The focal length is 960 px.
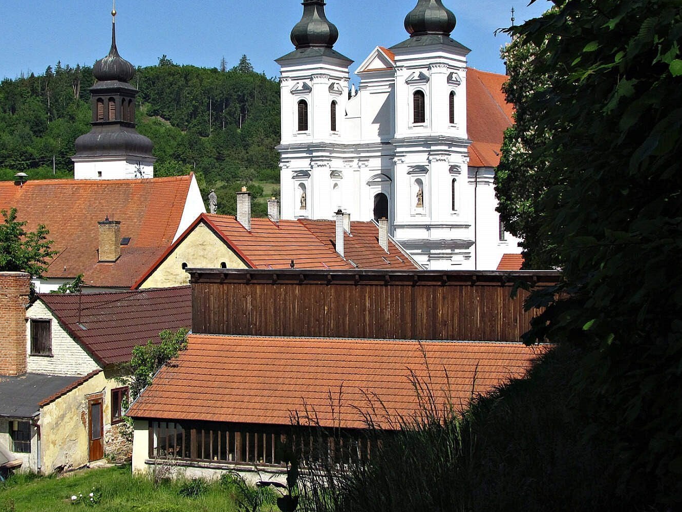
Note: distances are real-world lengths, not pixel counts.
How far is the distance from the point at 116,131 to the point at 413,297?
184 ft

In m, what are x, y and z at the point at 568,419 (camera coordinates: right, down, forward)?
(1.66, 1.19, 7.14)

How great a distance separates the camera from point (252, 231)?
2965cm

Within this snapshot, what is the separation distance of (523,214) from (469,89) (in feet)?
134

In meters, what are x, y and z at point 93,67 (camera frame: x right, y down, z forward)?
(-18.80, -14.36, 71.88)

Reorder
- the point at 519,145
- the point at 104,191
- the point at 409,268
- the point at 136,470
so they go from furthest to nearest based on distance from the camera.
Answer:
the point at 104,191 → the point at 409,268 → the point at 519,145 → the point at 136,470

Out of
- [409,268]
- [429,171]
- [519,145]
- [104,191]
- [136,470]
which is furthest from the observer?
[429,171]

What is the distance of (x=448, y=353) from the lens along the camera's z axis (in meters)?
20.0

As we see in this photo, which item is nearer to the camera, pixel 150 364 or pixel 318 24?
pixel 150 364

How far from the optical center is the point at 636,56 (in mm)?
5102

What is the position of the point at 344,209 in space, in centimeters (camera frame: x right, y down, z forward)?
(22, -279, 5806)

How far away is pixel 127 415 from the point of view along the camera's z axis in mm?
19566

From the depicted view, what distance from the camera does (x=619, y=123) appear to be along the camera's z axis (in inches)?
191

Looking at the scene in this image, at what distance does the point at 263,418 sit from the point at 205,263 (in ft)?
34.6

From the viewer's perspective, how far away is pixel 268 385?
19456 mm

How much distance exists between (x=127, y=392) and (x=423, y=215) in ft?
119

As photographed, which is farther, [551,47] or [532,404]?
[532,404]

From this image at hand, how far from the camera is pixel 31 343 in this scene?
2273 centimetres

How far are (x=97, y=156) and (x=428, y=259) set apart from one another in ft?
97.1

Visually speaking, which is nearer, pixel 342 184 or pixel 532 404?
pixel 532 404

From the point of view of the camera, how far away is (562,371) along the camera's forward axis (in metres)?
10.5

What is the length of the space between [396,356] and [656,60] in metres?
15.8

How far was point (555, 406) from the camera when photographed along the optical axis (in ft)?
25.9
